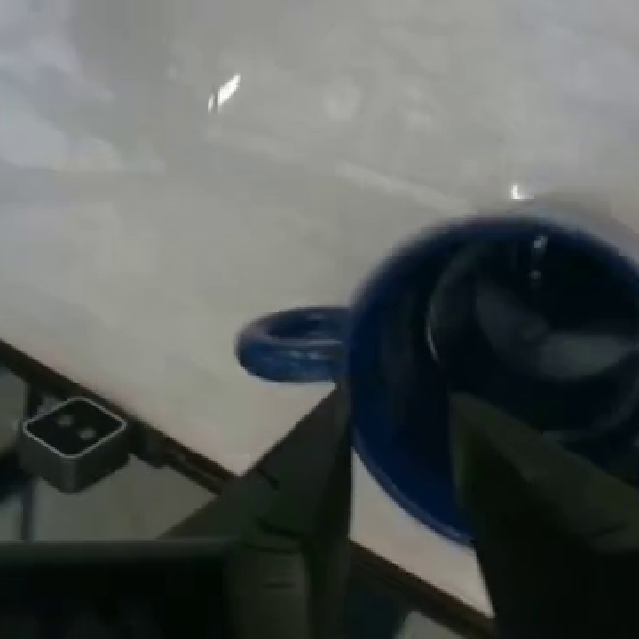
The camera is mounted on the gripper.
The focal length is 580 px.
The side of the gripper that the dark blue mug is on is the right.
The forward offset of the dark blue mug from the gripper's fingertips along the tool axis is 0.116 metres.
